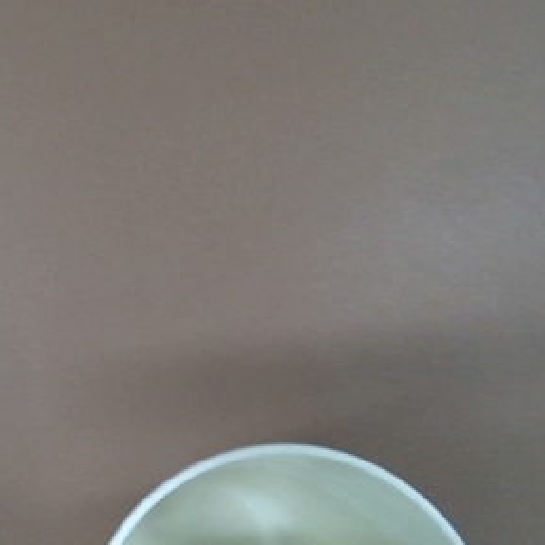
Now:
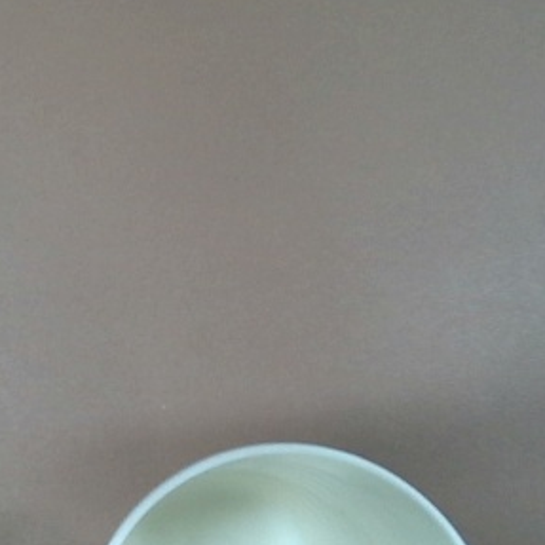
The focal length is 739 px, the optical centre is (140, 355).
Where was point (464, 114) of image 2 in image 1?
[345, 85]
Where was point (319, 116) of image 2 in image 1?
[203, 83]
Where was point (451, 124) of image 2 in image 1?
[332, 94]
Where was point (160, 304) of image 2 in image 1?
[40, 267]
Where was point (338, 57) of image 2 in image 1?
[225, 24]
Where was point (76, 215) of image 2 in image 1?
out of view
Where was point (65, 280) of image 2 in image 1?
out of view
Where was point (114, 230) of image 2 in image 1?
out of view
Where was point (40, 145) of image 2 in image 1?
out of view
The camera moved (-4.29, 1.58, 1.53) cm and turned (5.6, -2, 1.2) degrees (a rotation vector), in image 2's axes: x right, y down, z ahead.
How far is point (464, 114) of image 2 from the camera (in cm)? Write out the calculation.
Match in image 1: (345, 85)
Lens distortion: small
Without the rotation = (345, 85) rotated by (-5.6, 2, -1.2) degrees = (361, 158)
Disparity in x = 361 − 464 = -103 px
Pixels from centre = 361 − 140 = 221 px
Depth = (focal length × move right − pixels from centre × move ahead) / disparity = (739 × (-4.29) − 221 × 1.53) / (-103) = (-3170.31 − 338.13) / (-103) = -3508.44 / (-103) = 34.1 cm
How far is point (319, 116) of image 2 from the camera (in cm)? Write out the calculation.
Match in image 1: (203, 83)
Lens distortion: small
Without the rotation = (203, 83) rotated by (-5.6, 2, -1.2) degrees = (222, 160)
Disparity in x = 222 − 319 = -97 px
Pixels from centre = 222 − 140 = 82 px
Depth = (focal length × move right − pixels from centre × move ahead) / disparity = (739 × (-4.29) − 82 × 1.53) / (-97) = (-3170.31 − 125.46) / (-97) = -3295.77 / (-97) = 34.0 cm
